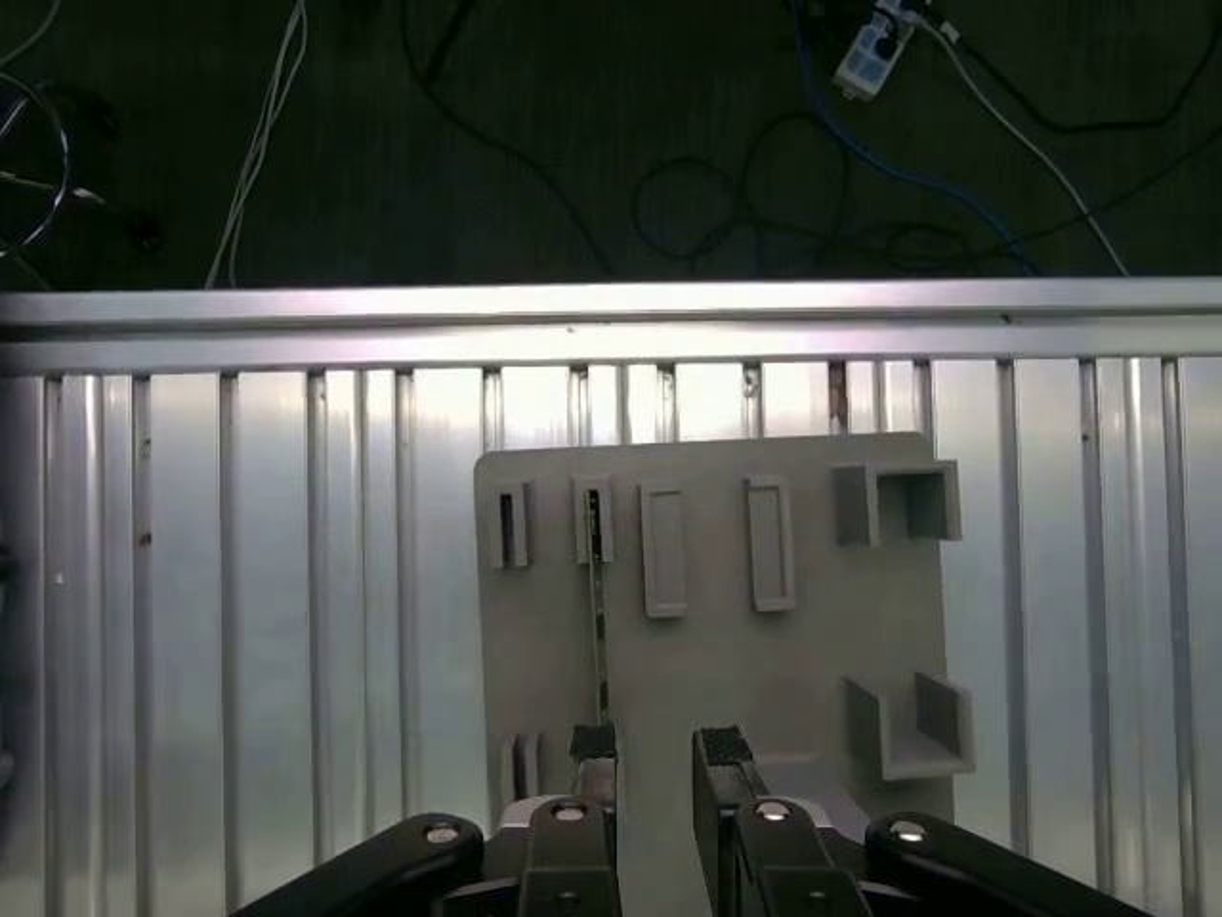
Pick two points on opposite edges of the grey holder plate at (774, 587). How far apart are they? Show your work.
Physical span ≈ 20.6 cm
Edge pixels: (485, 688), (944, 665)
Span in the image = √((944 - 485)² + (688 - 665)²) = 460 px
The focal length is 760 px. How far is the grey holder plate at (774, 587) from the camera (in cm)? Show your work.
Distance from the camera = focal length · physical span / span in the image = 760 · 20.6 / 460 = 34.0 cm
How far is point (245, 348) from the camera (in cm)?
34.2
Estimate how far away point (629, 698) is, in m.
0.33
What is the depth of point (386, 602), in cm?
34.1
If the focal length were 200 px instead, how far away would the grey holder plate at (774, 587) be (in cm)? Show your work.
Distance from the camera = focal length · physical span / span in the image = 200 · 20.6 / 460 = 9.0 cm
